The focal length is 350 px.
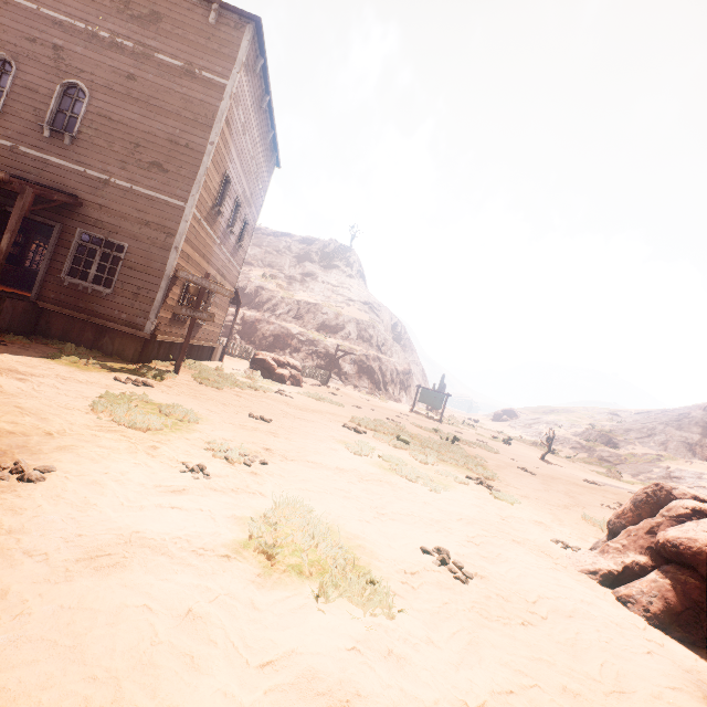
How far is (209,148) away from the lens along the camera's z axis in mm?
10695

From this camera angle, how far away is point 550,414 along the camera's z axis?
53469 mm

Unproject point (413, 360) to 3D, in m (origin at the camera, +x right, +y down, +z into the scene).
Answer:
(9.34, 1.11, 54.84)

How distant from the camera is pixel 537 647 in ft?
10.0

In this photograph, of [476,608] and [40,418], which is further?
[40,418]

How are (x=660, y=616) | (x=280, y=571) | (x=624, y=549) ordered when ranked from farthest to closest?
(x=624, y=549)
(x=660, y=616)
(x=280, y=571)

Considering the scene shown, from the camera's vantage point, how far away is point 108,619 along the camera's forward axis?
2092mm

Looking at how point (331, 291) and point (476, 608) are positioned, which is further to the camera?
point (331, 291)

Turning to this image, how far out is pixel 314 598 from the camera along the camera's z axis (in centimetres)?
273

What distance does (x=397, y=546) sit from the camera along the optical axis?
162 inches

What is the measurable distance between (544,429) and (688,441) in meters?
14.6

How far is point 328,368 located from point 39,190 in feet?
68.4

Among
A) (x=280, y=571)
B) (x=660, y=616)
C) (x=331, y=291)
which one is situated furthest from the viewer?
(x=331, y=291)

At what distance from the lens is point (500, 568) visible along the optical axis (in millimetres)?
4422

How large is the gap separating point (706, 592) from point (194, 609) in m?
5.60

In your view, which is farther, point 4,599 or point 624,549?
point 624,549

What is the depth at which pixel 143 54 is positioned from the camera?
10.5 meters

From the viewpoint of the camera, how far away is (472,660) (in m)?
2.68

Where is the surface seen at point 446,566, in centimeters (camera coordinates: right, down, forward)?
(105, 239, 398)

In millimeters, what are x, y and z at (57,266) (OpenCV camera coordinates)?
(-8464, -2484, 10125)

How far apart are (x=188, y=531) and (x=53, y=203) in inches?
410

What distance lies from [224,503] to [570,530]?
6994mm

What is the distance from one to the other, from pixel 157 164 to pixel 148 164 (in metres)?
0.25
